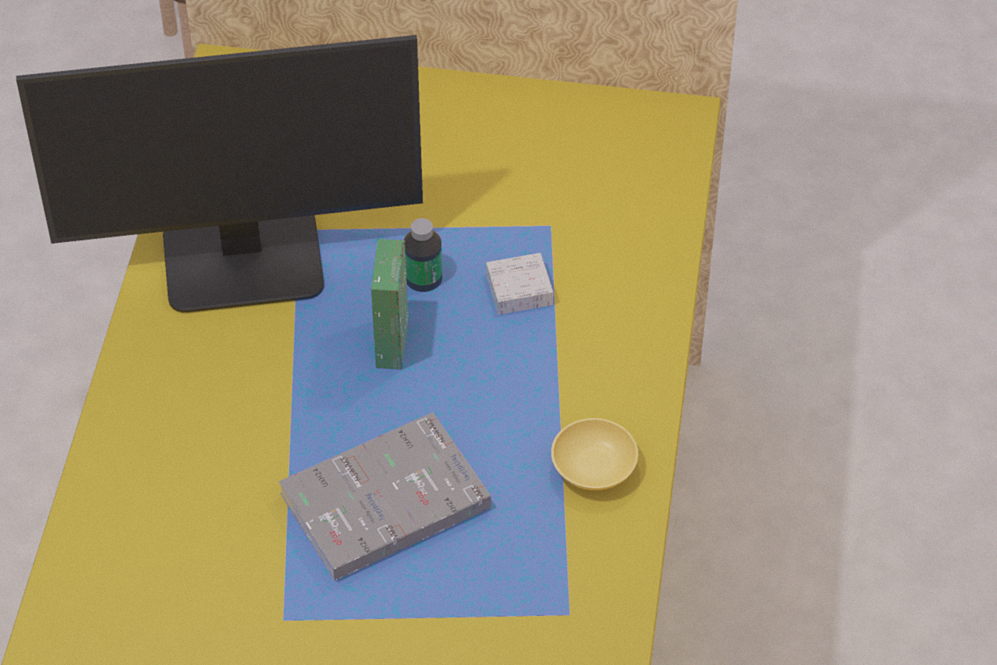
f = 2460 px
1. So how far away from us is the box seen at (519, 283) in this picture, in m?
It's about 3.45 m away.
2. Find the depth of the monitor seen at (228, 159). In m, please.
3.34 m, roughly.
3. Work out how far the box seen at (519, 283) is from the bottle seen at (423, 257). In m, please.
I get 0.14 m.
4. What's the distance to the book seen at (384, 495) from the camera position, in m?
The book seen at (384, 495) sits about 3.22 m away.
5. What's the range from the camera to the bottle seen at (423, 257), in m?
Estimated at 3.42 m.
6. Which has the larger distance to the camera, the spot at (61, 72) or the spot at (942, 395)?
It would be the spot at (942, 395).
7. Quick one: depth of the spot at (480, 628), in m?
It's roughly 3.12 m from the lens.
